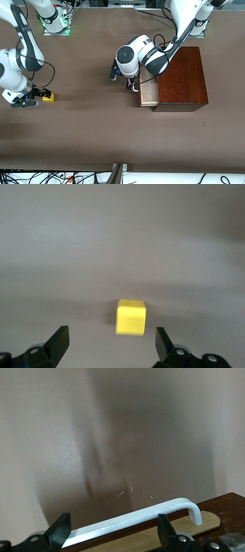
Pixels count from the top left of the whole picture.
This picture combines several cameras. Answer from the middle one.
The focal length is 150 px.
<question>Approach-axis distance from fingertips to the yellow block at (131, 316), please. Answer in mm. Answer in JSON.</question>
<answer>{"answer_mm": 90}</answer>
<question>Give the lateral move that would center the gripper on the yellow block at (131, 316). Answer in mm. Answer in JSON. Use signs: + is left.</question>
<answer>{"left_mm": -25}</answer>
